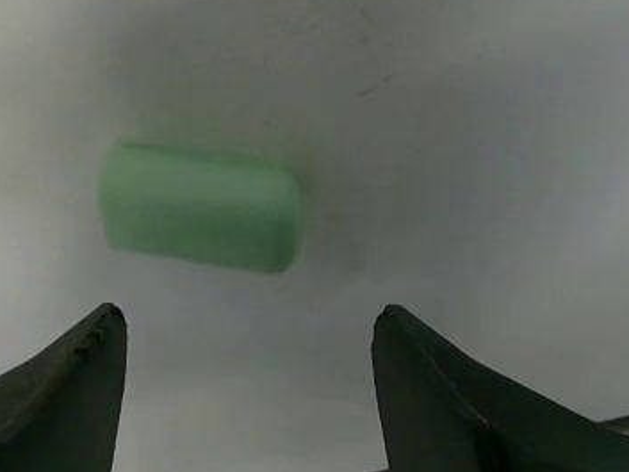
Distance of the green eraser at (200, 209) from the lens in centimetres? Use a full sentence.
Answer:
The estimated depth of the green eraser at (200, 209) from the camera is 13.8 cm.
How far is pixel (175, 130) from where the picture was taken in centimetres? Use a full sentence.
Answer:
From where the picture was taken, pixel (175, 130) is about 14.1 cm away.
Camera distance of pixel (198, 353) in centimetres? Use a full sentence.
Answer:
The z-distance from the camera to pixel (198, 353) is 19.6 cm.
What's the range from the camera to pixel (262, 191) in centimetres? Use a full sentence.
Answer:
The camera sees pixel (262, 191) at a depth of 13.6 cm.
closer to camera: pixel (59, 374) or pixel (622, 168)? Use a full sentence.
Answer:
Checking pixel (59, 374) against pixel (622, 168), the one with less depth is pixel (59, 374).
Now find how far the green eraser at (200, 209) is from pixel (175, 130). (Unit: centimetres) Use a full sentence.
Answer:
The distance separating pixel (175, 130) and the green eraser at (200, 209) is roughly 1.7 cm.
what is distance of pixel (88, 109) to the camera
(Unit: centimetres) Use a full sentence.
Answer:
Along the camera's viewing axis, pixel (88, 109) is 14.0 cm out.
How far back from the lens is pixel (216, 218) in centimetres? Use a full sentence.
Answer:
The image puts pixel (216, 218) at a depth of 13.8 cm.
